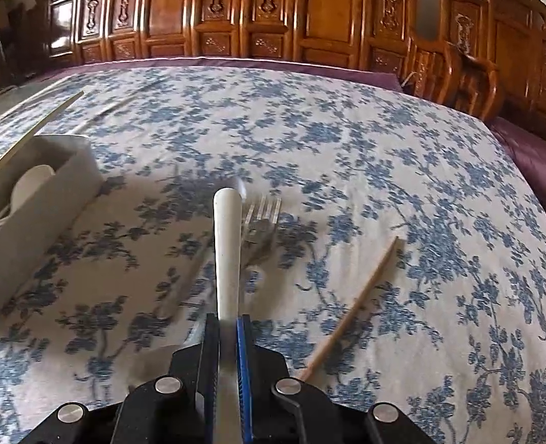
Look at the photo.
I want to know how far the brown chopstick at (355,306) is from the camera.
204 mm
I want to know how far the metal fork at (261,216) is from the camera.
265 mm
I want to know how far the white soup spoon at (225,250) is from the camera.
137 mm
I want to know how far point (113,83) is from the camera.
574 mm
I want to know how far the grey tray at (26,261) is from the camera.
192 mm
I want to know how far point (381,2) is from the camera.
957 mm
